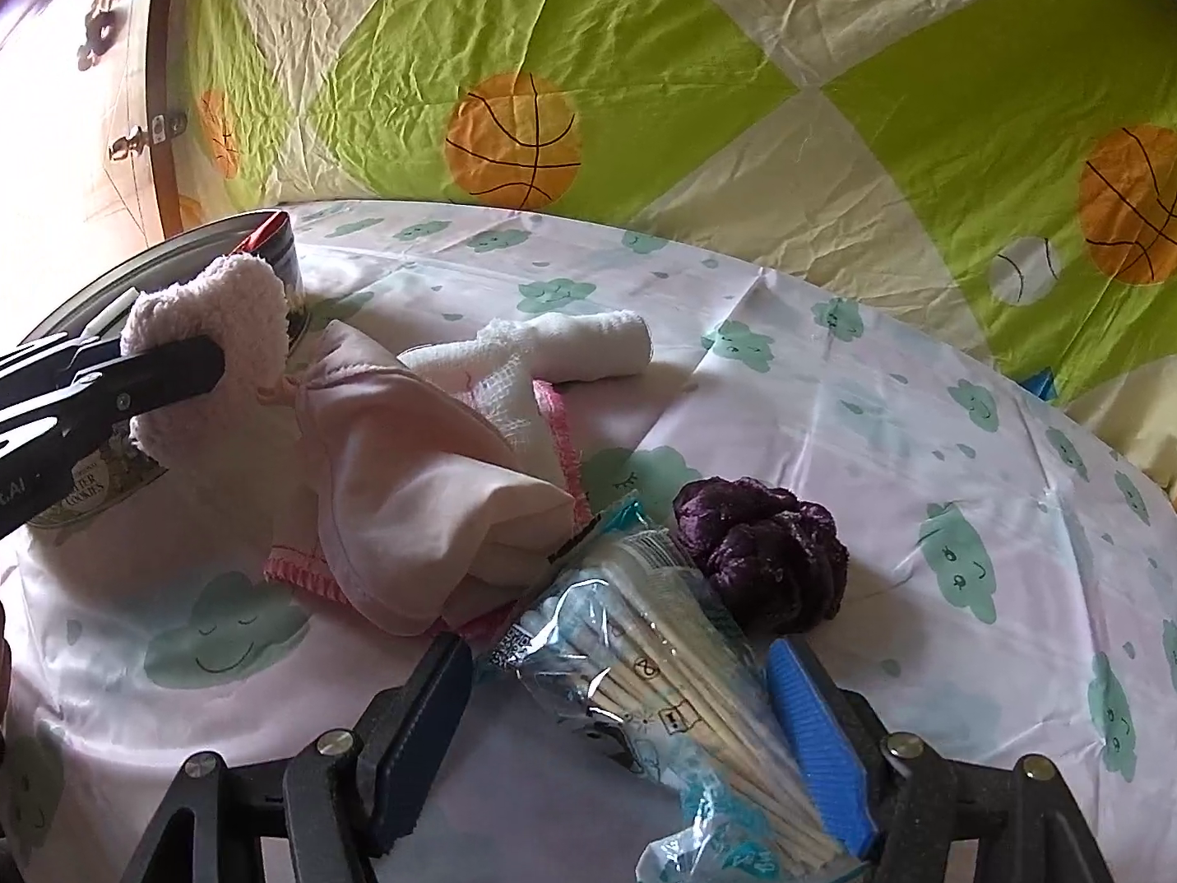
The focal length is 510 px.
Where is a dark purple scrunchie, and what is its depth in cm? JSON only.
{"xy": [759, 550], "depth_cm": 13.5}
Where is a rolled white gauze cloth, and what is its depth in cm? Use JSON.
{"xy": [562, 345], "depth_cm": 21.2}
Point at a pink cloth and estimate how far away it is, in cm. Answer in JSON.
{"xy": [414, 476], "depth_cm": 12.1}
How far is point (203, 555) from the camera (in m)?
0.14
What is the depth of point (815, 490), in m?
0.20
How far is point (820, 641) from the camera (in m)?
0.15
